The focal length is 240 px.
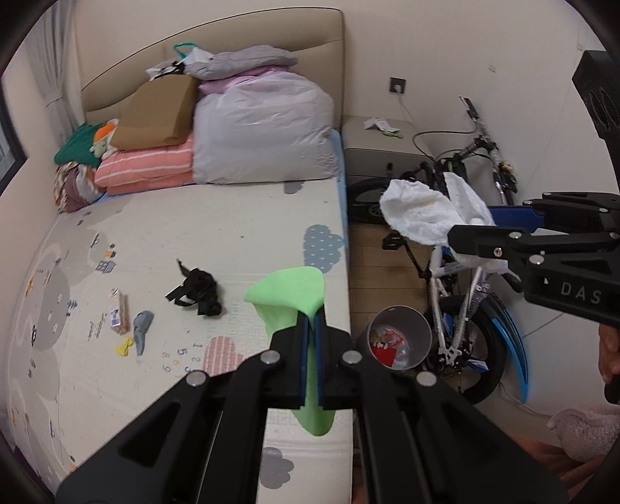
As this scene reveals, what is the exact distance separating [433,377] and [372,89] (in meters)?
1.33

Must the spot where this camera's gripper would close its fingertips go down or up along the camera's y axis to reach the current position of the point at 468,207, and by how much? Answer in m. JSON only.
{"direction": "up", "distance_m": 0.065}

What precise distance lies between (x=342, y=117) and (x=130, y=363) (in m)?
1.33

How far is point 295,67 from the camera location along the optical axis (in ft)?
2.67

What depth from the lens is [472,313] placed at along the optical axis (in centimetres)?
61.0

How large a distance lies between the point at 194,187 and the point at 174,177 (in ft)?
0.32

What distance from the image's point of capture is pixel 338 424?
0.37 m

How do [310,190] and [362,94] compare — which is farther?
[362,94]

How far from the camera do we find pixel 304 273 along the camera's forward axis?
0.420 feet

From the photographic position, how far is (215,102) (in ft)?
2.00

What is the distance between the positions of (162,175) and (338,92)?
846 mm

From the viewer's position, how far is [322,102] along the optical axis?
65.8 cm

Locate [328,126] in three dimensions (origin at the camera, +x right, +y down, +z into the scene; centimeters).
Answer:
(5.6, -41.0, 70.1)

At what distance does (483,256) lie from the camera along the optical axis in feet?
0.34

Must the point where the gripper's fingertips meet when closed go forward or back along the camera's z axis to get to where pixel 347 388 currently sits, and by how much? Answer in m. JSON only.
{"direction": "back", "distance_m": 0.062}

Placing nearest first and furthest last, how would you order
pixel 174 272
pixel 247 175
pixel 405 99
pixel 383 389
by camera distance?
1. pixel 383 389
2. pixel 174 272
3. pixel 247 175
4. pixel 405 99

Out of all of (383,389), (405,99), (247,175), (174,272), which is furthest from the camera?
(405,99)

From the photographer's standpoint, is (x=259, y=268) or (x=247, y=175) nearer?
(x=259, y=268)

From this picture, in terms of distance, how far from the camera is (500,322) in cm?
49.9

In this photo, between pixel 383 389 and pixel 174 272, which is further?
pixel 174 272

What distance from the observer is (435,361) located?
677mm

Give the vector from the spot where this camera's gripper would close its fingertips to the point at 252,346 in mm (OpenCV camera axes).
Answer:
(-127, 168, 343)

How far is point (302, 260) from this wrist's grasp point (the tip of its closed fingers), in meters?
0.47

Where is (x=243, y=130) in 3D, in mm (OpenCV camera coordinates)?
(-204, -366, 629)

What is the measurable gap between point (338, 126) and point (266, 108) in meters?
0.57

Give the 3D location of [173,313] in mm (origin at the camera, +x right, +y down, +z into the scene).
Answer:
(-348, 156, 512)

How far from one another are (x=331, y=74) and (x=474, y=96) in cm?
63.8
